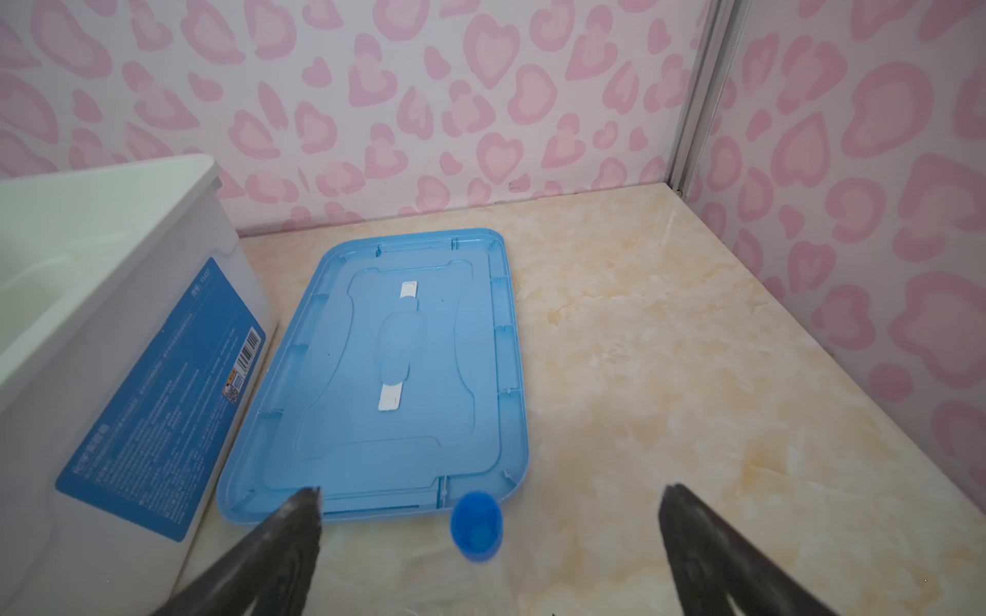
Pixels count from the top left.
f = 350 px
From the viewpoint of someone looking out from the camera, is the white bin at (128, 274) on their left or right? left
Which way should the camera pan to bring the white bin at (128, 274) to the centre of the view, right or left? left
